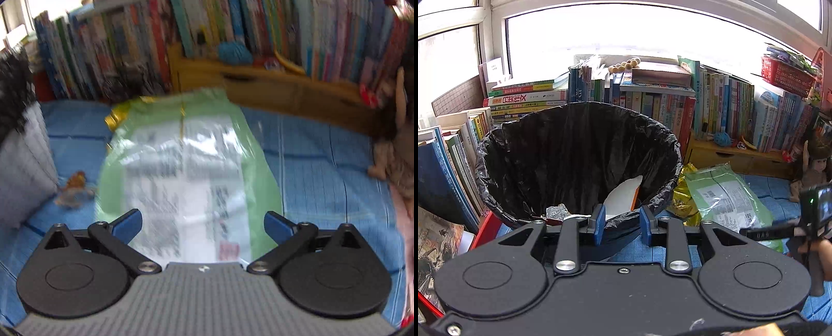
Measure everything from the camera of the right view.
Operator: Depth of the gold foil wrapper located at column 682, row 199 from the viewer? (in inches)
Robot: 17.7 in
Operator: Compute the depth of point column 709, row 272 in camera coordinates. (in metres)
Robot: 0.053 m
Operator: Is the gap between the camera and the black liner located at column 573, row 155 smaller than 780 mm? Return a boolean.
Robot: True
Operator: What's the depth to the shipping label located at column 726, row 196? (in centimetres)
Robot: 42.0 cm
